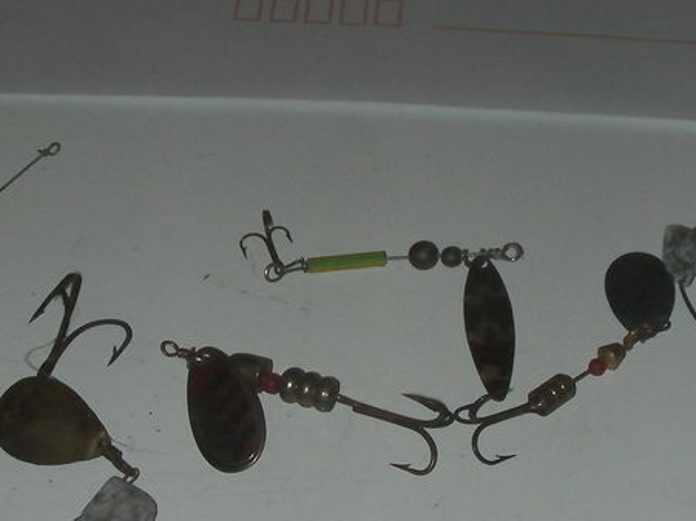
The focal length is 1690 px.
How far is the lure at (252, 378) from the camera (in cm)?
30.0
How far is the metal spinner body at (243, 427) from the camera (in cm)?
30.0
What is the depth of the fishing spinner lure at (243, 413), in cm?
30.0
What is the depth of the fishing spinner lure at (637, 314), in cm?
31.1
